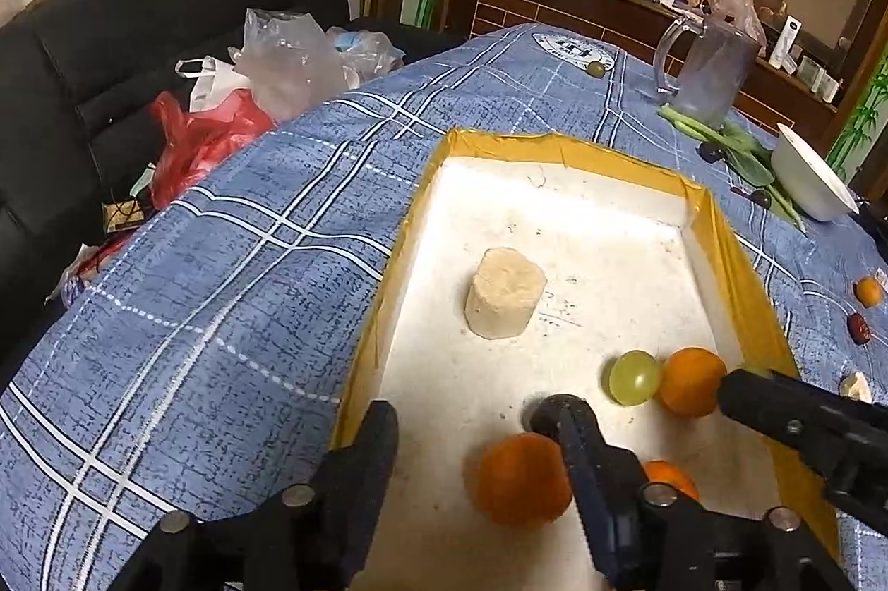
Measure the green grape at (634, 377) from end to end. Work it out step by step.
True size ≈ 2.6 cm
Endpoints: (621, 404), (647, 352)
Apparent size = sqrt((647 - 621)^2 + (404 - 352)^2) = 58 px
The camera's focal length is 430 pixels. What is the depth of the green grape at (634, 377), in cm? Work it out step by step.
Distance from the camera = focal length * true size / apparent size = 430 * 2.6 / 58 = 19.3 cm
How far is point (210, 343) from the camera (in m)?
0.149
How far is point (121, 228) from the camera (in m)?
0.534
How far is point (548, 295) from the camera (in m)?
0.228
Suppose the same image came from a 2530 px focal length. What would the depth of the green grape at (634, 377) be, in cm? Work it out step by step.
Distance from the camera = focal length * true size / apparent size = 2530 * 2.6 / 58 = 113.4 cm
